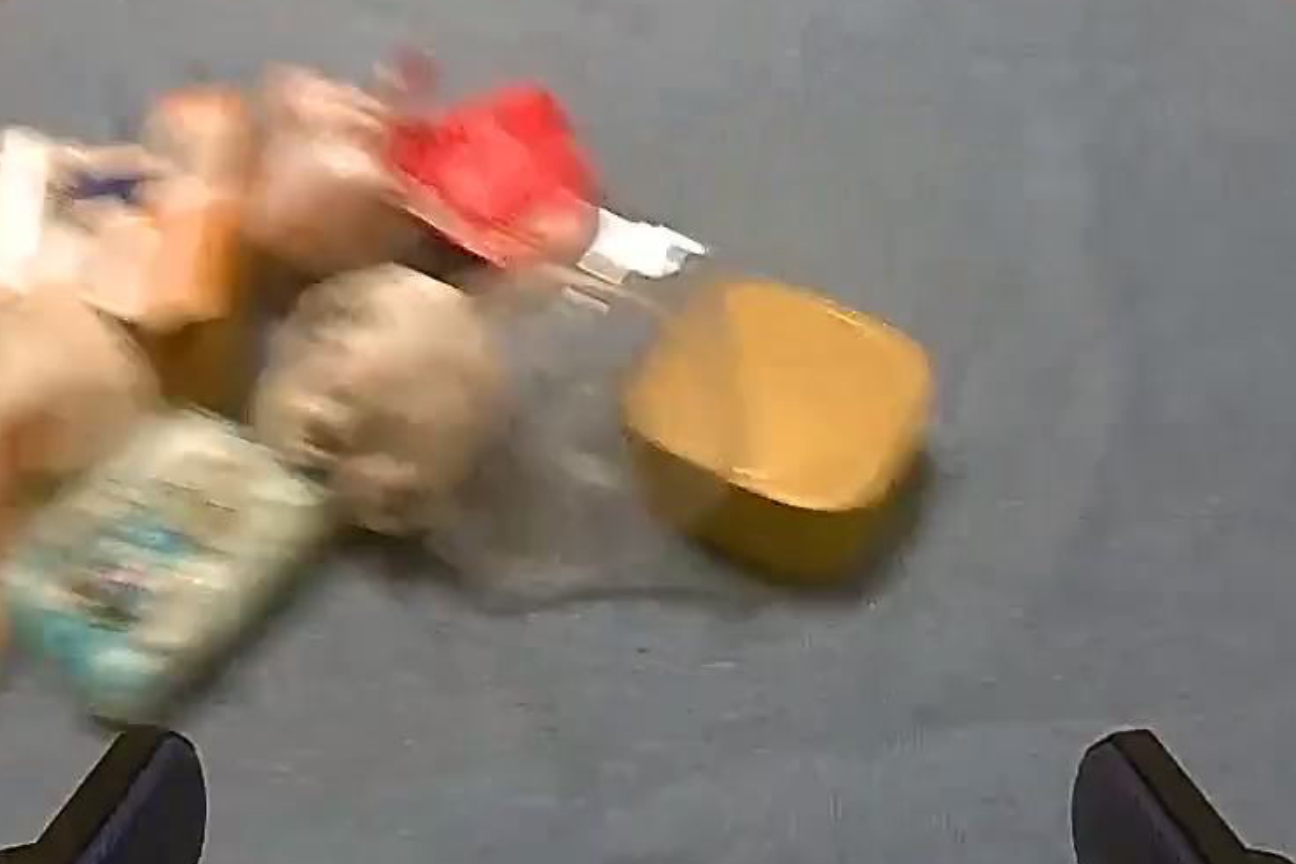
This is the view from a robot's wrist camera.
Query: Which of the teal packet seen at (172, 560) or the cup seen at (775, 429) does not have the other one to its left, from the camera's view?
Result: The teal packet
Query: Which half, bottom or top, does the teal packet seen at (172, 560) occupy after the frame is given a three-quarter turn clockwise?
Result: Bottom
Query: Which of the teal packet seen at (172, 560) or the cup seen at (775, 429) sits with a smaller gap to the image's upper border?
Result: The cup
